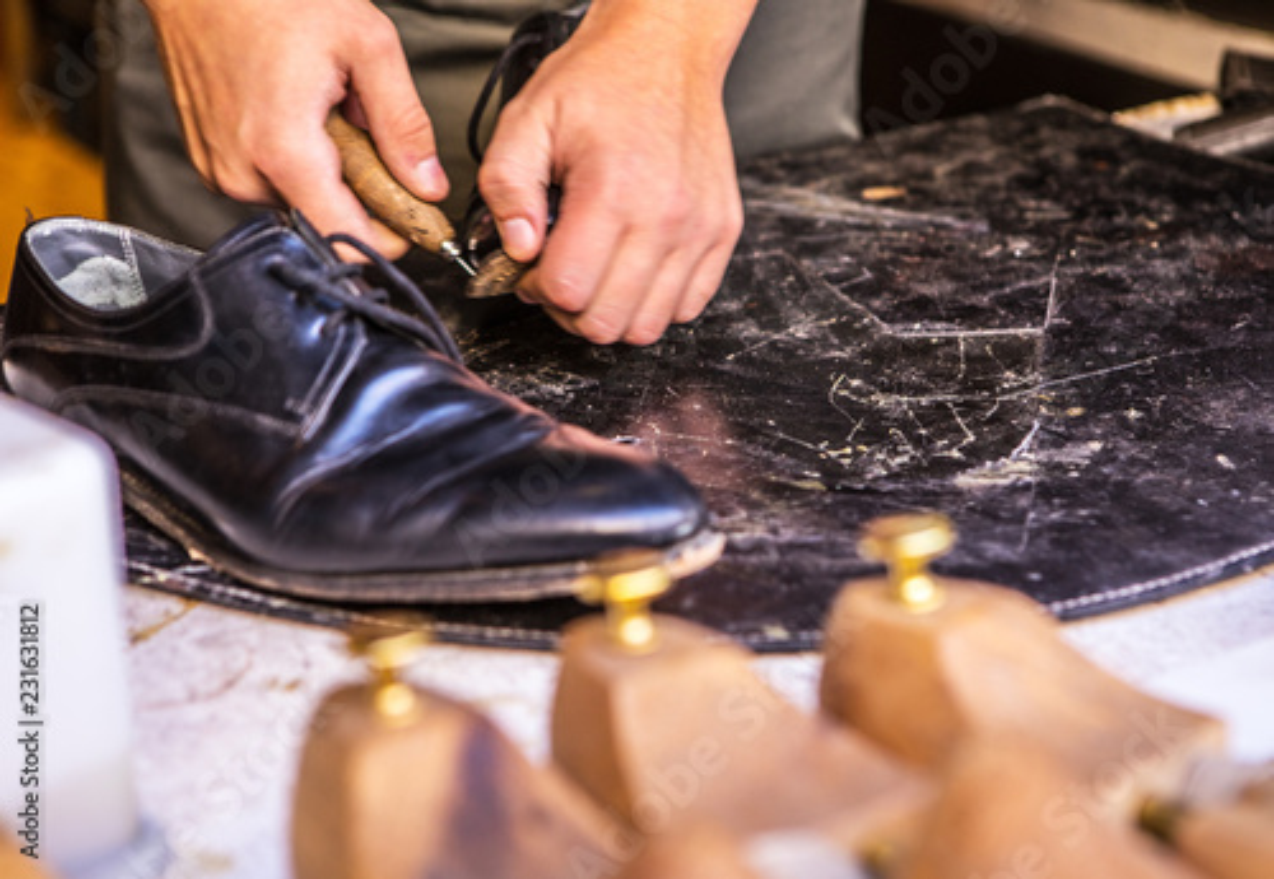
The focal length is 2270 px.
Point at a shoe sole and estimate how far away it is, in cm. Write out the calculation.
Pixel: (396, 579)
Opposite edges: (126, 503), (717, 559)
Apparent size = sqrt((717 - 126)**2 + (559 - 503)**2) = 594 px
Physical size ~ 22.3 cm
Depth = focal length * physical size / apparent size = 2270 * 22.3 / 594 = 85.2 cm
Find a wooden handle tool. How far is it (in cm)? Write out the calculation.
Pixel: (391, 194)
Opposite edges: (327, 121), (470, 273)
Apparent size = sqrt((470 - 327)**2 + (273 - 121)**2) = 209 px
Physical size ~ 9.9 cm
Depth = focal length * physical size / apparent size = 2270 * 9.9 / 209 = 107.5 cm
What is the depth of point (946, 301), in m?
1.188
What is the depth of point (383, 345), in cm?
90.4
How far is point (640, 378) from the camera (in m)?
1.082
